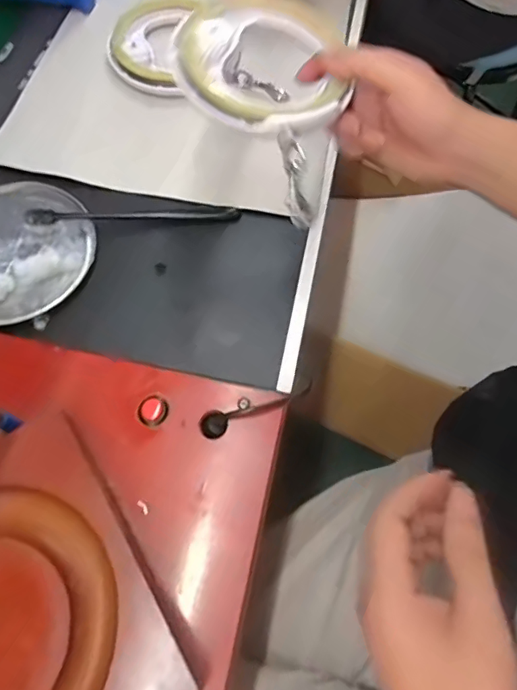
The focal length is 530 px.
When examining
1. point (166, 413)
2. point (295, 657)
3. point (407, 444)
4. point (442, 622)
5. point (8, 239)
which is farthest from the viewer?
point (407, 444)

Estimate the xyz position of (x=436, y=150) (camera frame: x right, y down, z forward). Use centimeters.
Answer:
(12.9, -14.2, 35.5)

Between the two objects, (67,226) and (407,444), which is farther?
(407,444)

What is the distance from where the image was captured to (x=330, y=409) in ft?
2.719

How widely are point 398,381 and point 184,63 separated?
0.588 metres

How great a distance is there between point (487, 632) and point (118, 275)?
34.0 cm

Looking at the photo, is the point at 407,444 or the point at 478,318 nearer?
the point at 478,318

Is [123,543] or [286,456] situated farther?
[286,456]

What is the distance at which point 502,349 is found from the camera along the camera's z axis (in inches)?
28.73

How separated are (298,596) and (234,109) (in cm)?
42.2

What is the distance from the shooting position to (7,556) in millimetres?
300

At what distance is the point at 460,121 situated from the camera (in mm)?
338

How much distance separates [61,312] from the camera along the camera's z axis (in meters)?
0.425

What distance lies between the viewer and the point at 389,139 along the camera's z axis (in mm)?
364

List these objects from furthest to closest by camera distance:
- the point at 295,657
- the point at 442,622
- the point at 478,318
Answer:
the point at 478,318 > the point at 295,657 > the point at 442,622

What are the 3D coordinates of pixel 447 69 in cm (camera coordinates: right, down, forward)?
(36.8, -53.5, 92.7)

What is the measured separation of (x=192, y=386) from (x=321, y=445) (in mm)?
576

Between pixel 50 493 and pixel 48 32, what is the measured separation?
0.474 m

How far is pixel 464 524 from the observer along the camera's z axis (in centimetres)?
31.1

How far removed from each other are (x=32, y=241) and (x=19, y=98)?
16.9 centimetres

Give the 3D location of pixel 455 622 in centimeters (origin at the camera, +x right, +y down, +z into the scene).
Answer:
(10.5, 14.1, 29.9)

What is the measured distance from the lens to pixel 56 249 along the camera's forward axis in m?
0.437

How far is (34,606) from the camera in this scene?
293 millimetres
